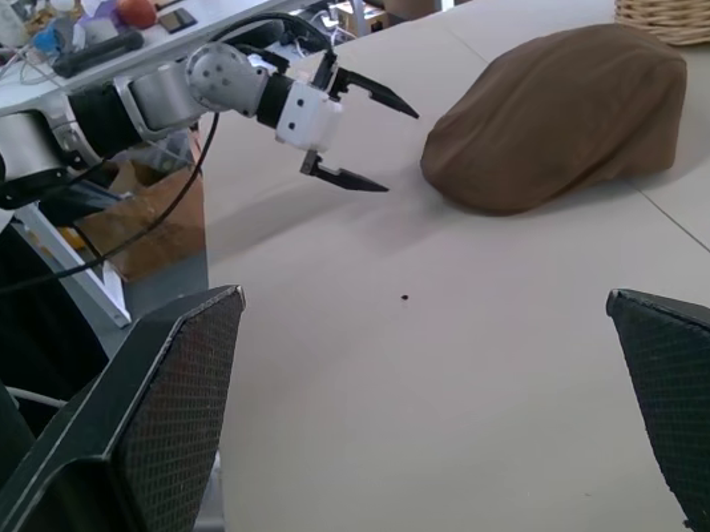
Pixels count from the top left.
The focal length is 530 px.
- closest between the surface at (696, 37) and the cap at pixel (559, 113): cap at pixel (559, 113)
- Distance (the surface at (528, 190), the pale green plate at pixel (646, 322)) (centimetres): Not found.
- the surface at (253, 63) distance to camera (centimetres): 45.1
